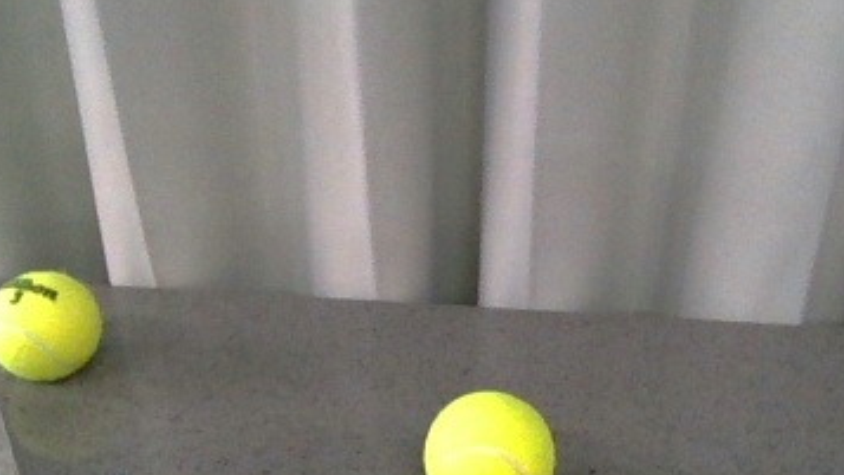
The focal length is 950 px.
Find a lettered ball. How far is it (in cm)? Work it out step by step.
Position in the image: (41, 324)
Edge pixels: (42, 272), (42, 381)
Apparent size = 381 - 272 = 109 px
Real size ≈ 6.8 cm
Distance = focal length * real size / apparent size = 950 * 6.8 / 109 = 59.3 cm
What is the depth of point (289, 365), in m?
0.628
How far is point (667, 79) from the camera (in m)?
0.621
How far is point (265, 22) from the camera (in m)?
0.619
